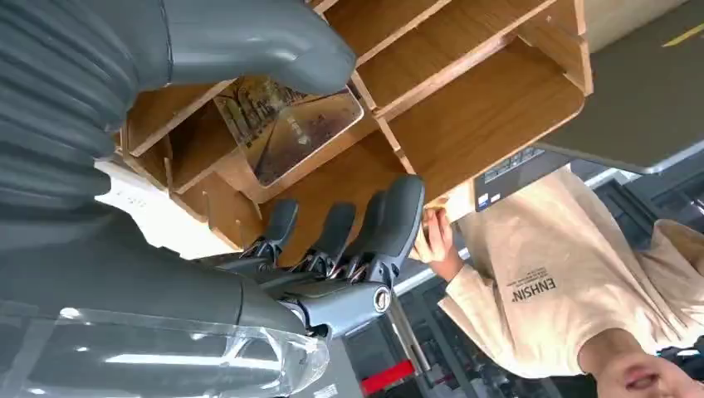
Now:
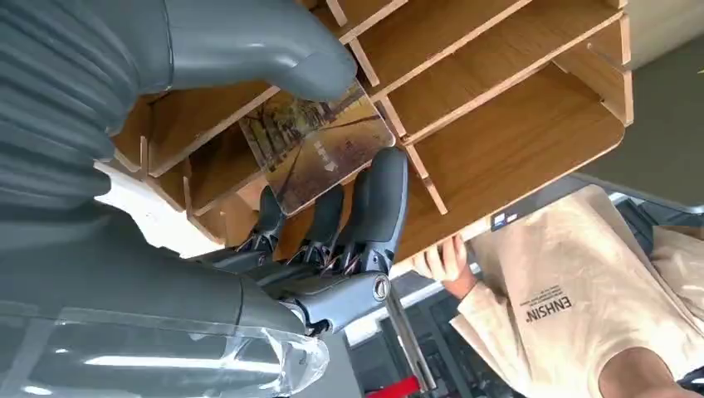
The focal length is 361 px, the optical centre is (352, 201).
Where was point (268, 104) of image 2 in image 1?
[243, 83]
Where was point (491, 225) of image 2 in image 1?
[476, 206]
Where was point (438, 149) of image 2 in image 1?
[409, 123]
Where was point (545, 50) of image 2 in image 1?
[503, 22]
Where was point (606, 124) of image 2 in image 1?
[568, 94]
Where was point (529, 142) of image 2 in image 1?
[496, 113]
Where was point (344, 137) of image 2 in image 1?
[316, 111]
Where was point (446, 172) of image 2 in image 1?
[418, 145]
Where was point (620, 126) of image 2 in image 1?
[581, 95]
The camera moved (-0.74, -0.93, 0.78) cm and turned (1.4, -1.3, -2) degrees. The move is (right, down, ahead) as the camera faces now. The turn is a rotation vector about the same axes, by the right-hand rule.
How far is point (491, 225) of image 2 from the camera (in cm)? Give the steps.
Match in image 1: (476, 206)
Lens distortion: small
Corrected for the turn = (476, 206) rotated by (-1.4, 1.3, 2) degrees = (485, 219)
Parallax in x = 485 − 491 = -6 px, too small to triangulate
Estimated depth ≈ 56.8 cm
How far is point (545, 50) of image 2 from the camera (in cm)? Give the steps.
Match in image 1: (503, 22)
Lens distortion: small
Corrected for the turn = (503, 22) rotated by (-1.4, 1.3, 2) degrees = (517, 37)
Parallax in x = 517 − 545 = -28 px
Pixels from centre = 517 − 352 = 165 px
Depth = (focal length × move right − pixels from centre × move ahead) / parallax = (361 × (-0.74) − 165 × 0.78) / (-28) = (-267.14 − 128.7) / (-28) = -395.84 / (-28) = 14.1 cm
